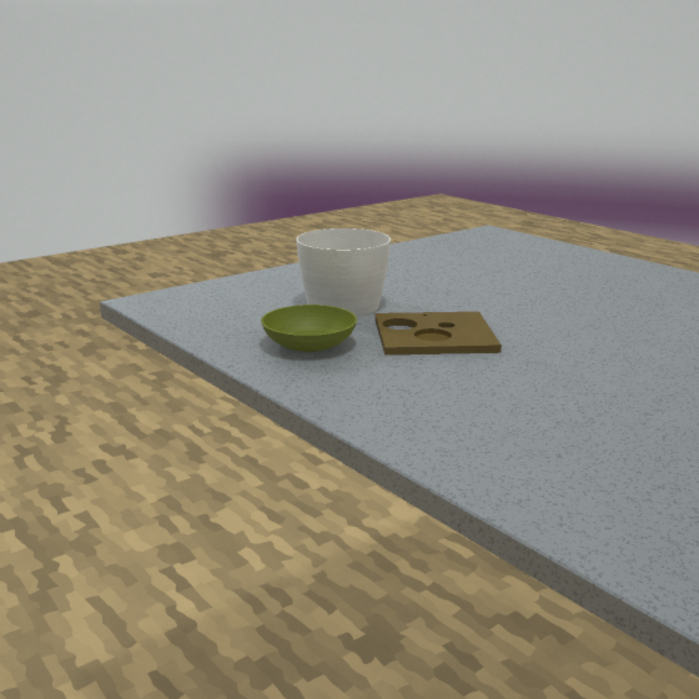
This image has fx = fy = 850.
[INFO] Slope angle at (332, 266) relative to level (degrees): 84 degrees
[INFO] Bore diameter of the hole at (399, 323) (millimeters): 50 millimetres
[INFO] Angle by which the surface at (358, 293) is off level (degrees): 79 degrees
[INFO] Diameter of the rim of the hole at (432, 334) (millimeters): 52 millimetres
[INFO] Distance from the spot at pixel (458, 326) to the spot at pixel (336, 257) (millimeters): 202 millimetres
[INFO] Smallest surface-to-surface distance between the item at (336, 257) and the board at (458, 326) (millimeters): 26 millimetres
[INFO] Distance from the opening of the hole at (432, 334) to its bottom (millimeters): 7 millimetres
